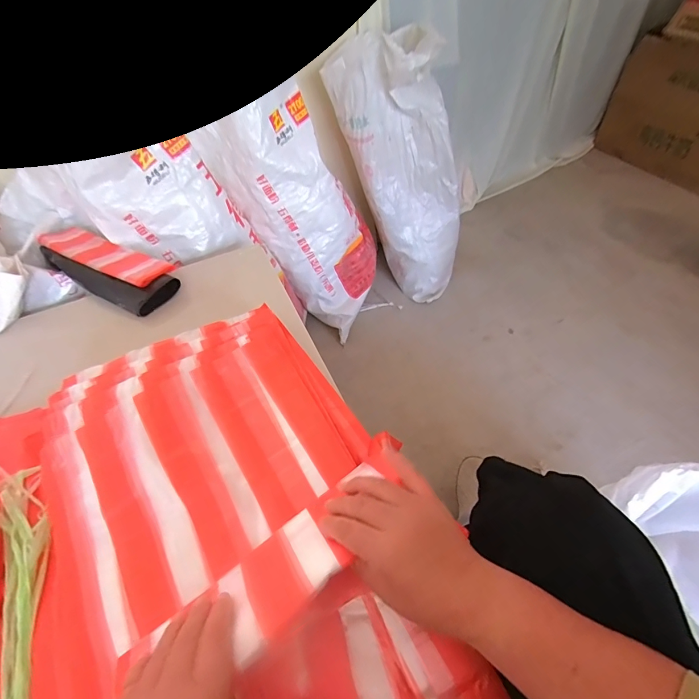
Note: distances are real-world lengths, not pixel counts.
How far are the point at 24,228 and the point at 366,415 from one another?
88.9 cm

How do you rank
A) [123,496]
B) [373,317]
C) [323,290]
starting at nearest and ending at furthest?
[123,496] < [323,290] < [373,317]

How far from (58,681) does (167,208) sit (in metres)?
0.705

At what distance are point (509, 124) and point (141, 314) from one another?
140.2cm

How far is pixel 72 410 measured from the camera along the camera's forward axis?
1.486ft

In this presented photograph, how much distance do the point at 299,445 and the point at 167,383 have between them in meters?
0.180

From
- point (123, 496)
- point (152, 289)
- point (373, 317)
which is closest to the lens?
point (123, 496)

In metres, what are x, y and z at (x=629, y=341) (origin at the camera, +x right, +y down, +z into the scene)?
(0.744, -0.022, 1.015)

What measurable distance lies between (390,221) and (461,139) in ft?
2.007

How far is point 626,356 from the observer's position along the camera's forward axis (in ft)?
3.319

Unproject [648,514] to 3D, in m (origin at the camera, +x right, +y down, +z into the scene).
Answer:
(0.467, 0.258, 0.598)

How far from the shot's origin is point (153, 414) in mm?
446

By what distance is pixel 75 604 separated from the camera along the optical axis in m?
0.367

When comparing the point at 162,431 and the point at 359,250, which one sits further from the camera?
the point at 359,250

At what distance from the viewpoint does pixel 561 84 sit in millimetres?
1393

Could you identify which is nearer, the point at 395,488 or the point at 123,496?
the point at 395,488

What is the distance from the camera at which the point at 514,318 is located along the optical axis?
1137mm

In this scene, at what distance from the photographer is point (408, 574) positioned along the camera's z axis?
11.87 inches

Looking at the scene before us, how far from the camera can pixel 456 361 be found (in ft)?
3.592

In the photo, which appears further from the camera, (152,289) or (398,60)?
(398,60)

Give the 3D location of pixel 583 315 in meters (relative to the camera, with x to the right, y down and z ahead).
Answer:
(0.657, -0.095, 1.073)

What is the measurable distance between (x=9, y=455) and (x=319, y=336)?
772mm

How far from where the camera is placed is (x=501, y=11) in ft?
3.717
